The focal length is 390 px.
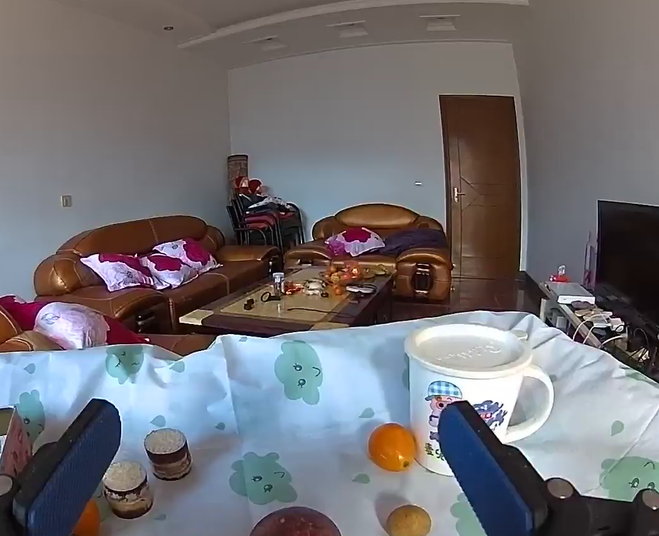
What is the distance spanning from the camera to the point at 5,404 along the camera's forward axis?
26.6 cm

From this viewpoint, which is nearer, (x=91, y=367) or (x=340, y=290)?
(x=91, y=367)

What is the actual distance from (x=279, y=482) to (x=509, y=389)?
0.584 feet

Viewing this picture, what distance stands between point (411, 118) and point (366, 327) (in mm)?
4236

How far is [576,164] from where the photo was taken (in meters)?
2.56

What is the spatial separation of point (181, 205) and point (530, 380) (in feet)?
12.92

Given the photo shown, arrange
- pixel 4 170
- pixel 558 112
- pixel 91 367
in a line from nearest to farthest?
pixel 91 367 < pixel 4 170 < pixel 558 112

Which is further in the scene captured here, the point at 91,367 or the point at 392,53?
the point at 392,53

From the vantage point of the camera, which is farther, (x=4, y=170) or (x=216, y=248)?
(x=216, y=248)

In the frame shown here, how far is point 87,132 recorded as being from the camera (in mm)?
2578

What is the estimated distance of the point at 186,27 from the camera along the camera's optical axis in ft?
10.63

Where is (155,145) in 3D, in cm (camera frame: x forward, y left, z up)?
(337.6, 166.5, 123.5)

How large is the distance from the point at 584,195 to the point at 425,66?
97.11 inches

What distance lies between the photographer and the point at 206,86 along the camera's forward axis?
413.6cm

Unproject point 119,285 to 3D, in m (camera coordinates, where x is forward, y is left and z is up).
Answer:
(2.153, 1.305, -0.096)

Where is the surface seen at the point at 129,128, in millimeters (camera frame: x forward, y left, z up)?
(3026, 1784, 1319)

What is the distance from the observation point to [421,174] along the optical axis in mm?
4226

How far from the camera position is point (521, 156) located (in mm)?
3935

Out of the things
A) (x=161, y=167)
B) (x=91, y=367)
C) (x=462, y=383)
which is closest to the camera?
(x=462, y=383)

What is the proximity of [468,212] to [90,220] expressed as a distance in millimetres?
3838

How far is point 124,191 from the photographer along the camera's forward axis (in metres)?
3.01

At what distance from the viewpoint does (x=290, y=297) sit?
1.99 m

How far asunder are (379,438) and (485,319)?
0.757ft
